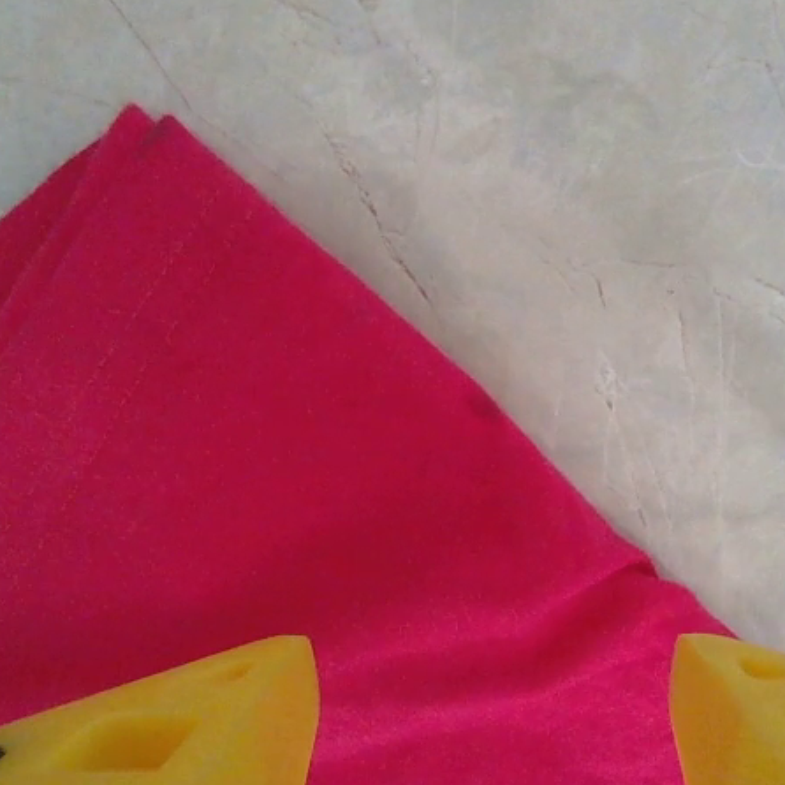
Horizontally, the red fabric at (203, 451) is offset from the gripper to the left.
The forward distance from the fingertips along the gripper's axis to the red fabric is six centimetres.
